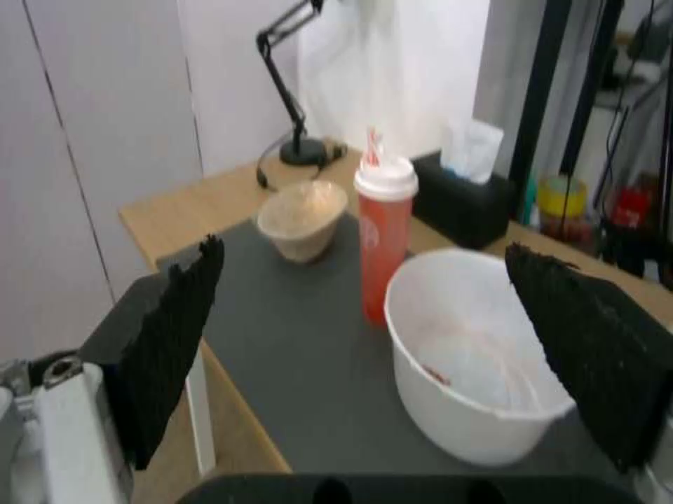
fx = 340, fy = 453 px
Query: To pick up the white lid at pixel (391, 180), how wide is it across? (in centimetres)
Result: 5.9 centimetres.
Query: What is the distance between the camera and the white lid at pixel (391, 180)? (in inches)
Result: 17.6 inches.
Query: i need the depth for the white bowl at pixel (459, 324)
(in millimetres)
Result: 519 millimetres.
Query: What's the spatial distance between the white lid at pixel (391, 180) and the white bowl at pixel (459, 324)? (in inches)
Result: 8.1 inches.
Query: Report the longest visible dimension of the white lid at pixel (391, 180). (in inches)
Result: 3.3 inches.
